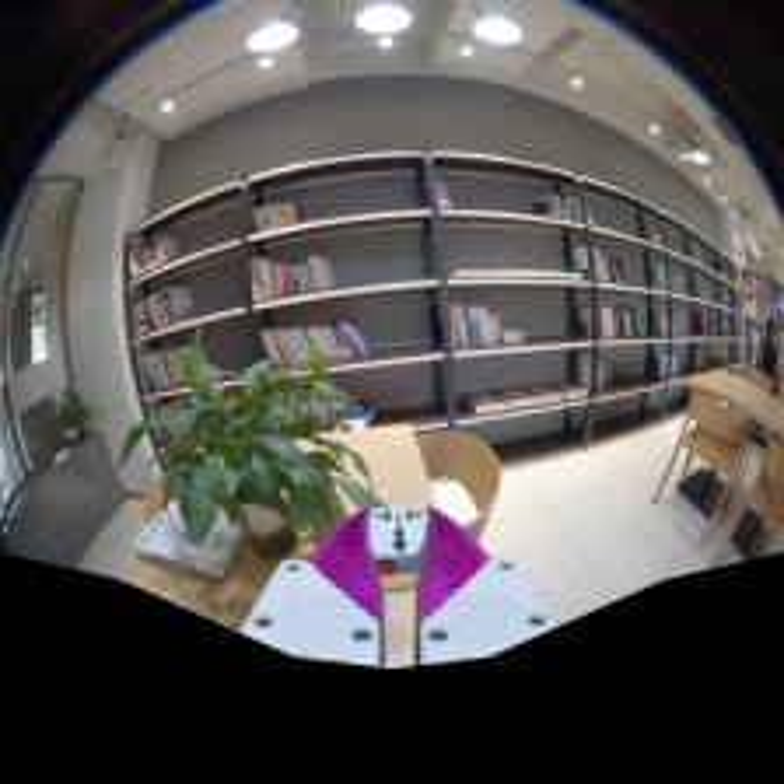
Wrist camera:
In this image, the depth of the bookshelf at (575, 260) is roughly 174.3 cm.
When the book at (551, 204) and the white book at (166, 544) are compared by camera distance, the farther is the book.
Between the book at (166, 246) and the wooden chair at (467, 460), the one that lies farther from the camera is the book.
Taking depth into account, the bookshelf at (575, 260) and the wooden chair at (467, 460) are 178.8 cm apart.
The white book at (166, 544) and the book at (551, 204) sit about 243.3 cm from each other.
